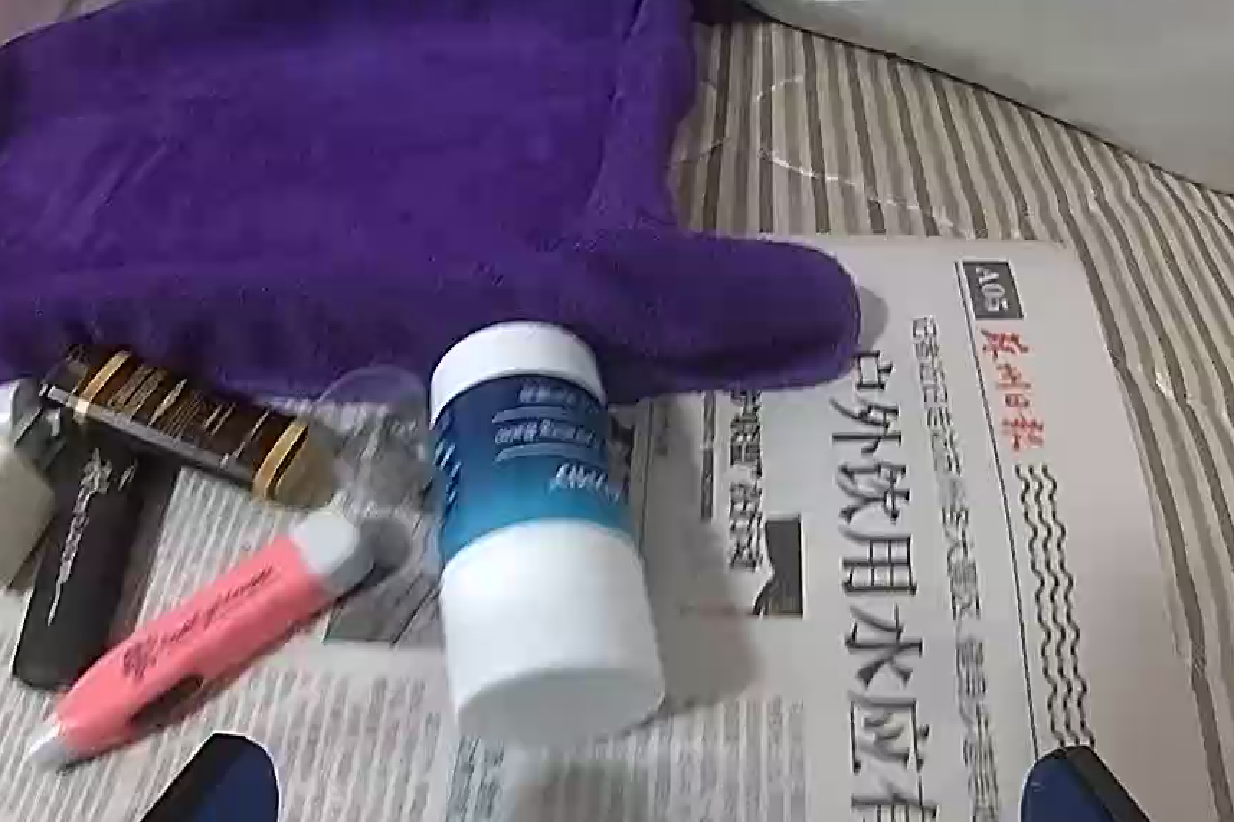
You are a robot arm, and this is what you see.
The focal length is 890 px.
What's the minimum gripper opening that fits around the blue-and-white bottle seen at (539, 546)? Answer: approximately 3.4 cm
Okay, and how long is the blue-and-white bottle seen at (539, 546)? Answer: approximately 8.1 cm
